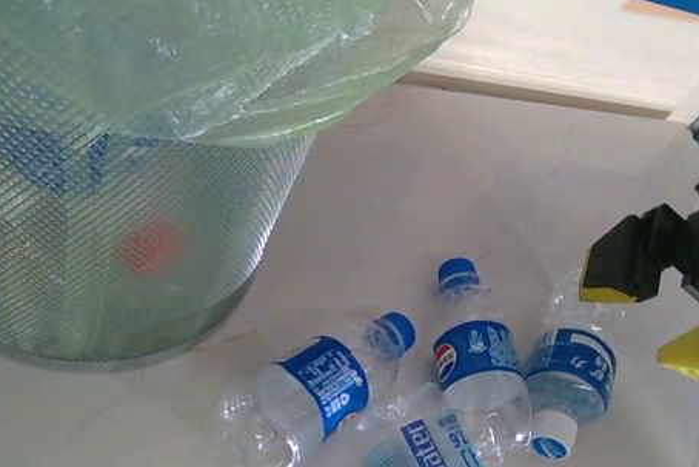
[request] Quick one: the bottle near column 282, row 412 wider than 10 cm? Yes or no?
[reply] No
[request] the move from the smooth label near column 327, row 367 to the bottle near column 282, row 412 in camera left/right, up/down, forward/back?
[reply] Left by 2.2 cm; down by 2.2 cm; back by 2.5 cm
